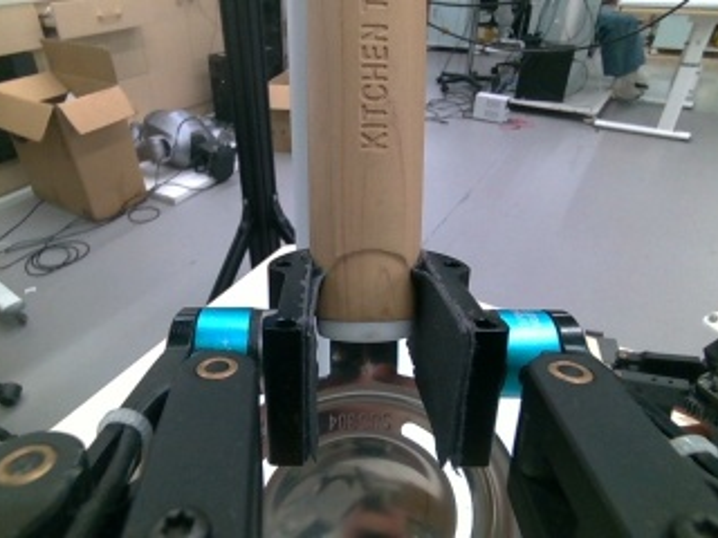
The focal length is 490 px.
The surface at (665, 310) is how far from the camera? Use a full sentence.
Seen from the camera, the surface at (665, 310) lies at a depth of 1.63 metres.

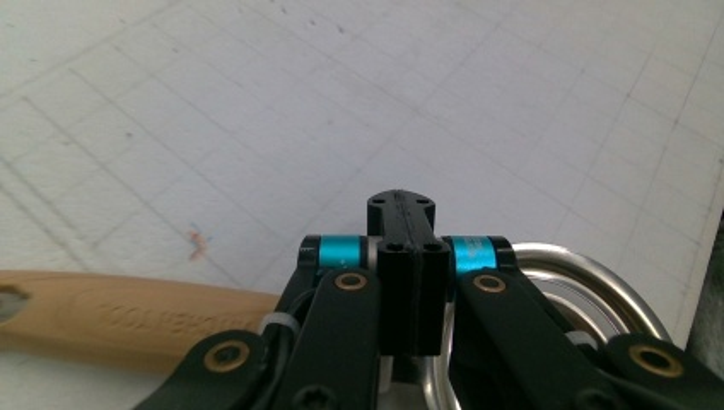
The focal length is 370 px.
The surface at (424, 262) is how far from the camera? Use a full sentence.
Seen from the camera, the surface at (424, 262) lies at a depth of 0.07 metres.

